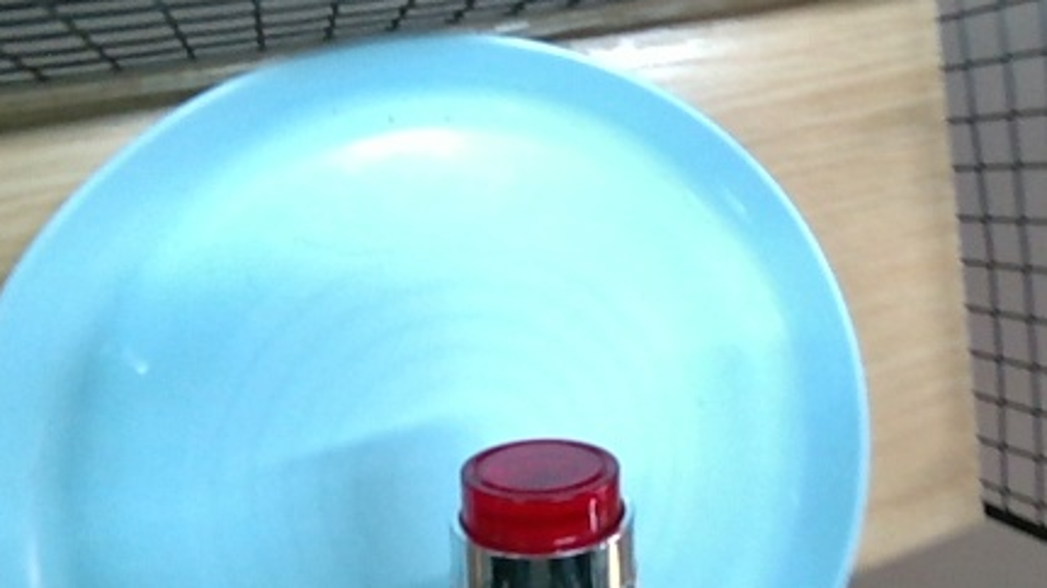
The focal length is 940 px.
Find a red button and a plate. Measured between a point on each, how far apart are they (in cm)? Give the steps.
Red button: pixel (542, 496), depth: about 13.2 cm
Plate: pixel (370, 266), depth: about 20.8 cm
Offset across the image: about 5.9 cm
Depth offset = 20.8 - 13.2 = 7.6 cm
Distance = sqrt(offset across the image^2 + depth offset^2) = sqrt(5.9^2 + 7.6^2) = 9.6 cm
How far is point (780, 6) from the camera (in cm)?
25.9
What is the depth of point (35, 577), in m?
0.181
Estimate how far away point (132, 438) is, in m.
0.192
